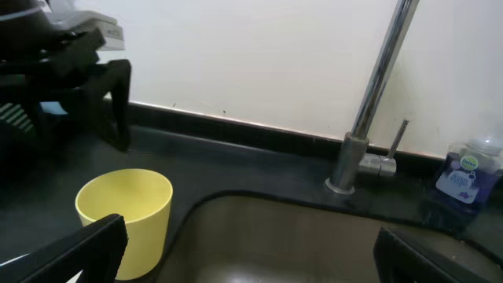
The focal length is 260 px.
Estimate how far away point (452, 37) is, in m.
0.403
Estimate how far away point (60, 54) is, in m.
0.168
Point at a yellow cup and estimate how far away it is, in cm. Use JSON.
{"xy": [126, 208], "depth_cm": 26.3}
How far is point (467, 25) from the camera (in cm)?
39.5
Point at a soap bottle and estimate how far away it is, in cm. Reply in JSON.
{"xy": [464, 177], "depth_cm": 39.4}
